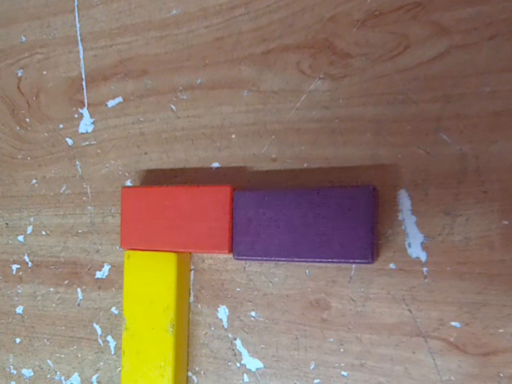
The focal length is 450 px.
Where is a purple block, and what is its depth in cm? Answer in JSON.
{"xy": [289, 223], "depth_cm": 18.9}
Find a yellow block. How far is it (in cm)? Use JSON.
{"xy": [154, 339], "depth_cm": 21.5}
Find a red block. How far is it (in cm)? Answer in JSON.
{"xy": [172, 218], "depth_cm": 21.1}
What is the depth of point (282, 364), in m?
0.205
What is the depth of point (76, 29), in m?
0.252
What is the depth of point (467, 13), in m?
0.176
